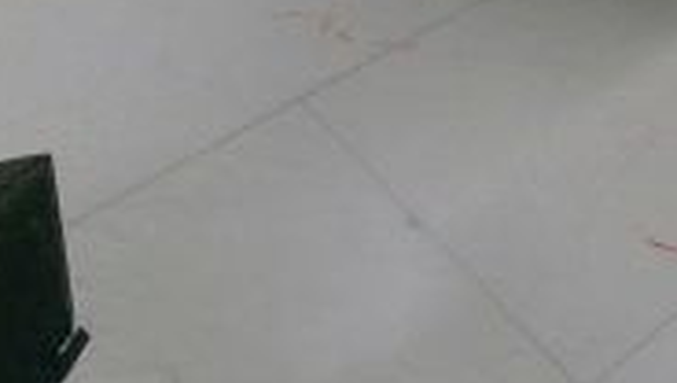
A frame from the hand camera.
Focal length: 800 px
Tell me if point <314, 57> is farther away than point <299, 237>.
yes

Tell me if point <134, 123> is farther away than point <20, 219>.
yes

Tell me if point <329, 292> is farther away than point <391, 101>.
no

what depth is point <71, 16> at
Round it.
roughly 21 cm

